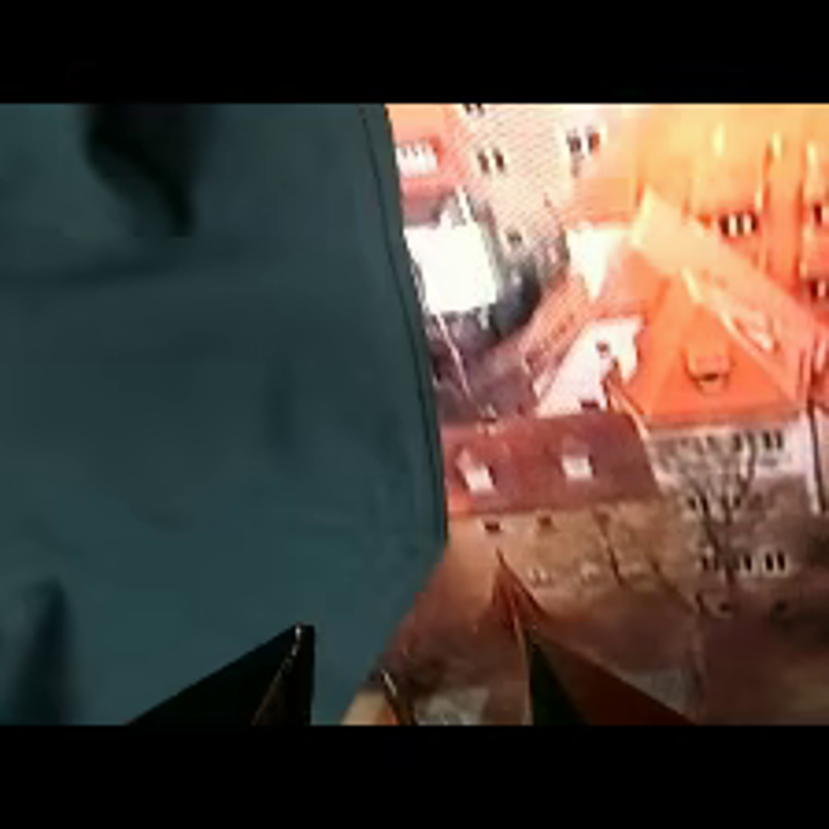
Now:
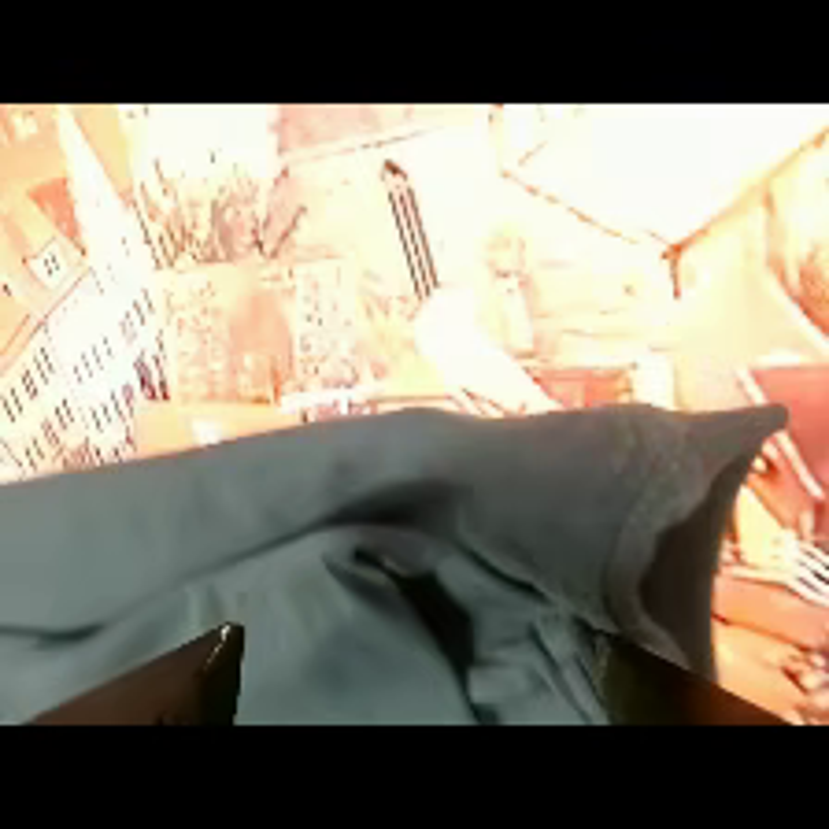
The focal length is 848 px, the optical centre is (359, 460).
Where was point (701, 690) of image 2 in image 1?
on the gripper
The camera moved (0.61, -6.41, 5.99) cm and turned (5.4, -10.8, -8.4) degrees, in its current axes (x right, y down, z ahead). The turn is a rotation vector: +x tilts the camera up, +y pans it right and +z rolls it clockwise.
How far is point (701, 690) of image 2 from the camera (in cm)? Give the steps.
Same point in image 1: it moves with the camera, so can't triangulate
Depth by eye: about 14.9 cm
